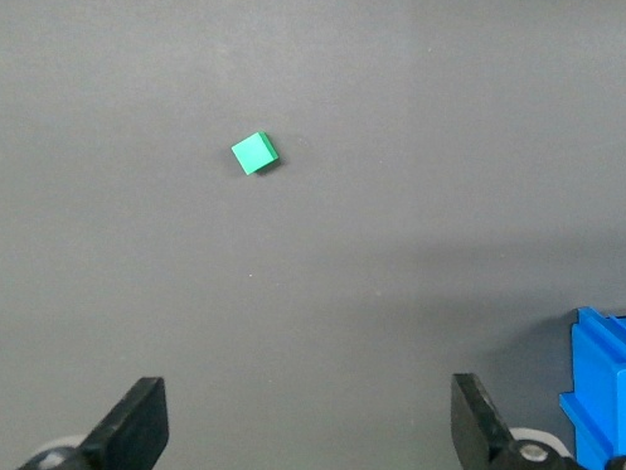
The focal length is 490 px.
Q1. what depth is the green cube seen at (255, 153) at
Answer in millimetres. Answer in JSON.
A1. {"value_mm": 552}

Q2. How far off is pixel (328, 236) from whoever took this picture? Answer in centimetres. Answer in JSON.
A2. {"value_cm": 59.5}

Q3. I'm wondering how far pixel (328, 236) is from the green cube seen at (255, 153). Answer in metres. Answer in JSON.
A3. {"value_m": 0.132}

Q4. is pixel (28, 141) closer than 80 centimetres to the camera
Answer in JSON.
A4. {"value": true}

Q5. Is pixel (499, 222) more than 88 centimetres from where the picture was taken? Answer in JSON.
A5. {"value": false}

